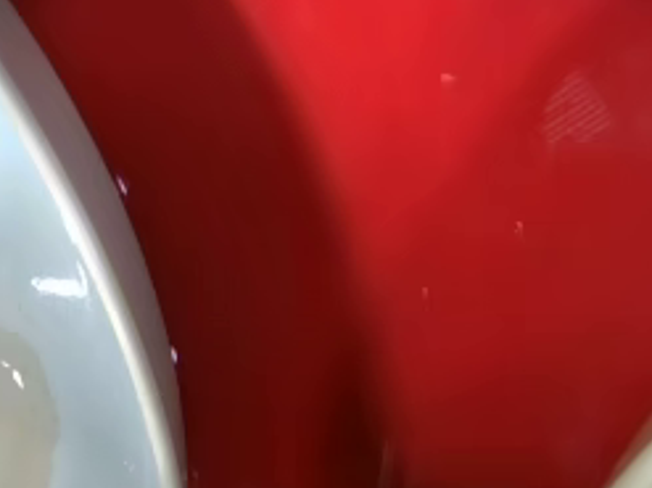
> Depth reading at the spot at (178, 141) in mm? A rough figure will do. Format: JSON
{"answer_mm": 87}
> What is the distance between the camera and the spot at (157, 43) in mm? A rough figure will do. Format: JSON
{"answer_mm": 82}
> Quick one: depth of the spot at (38, 212) in mm? A rough figure will do. Format: JSON
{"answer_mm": 90}
> In this photo, does the spot at (550, 188) lie less than 60 mm from the point the shot was taken from? Format: JSON
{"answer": false}
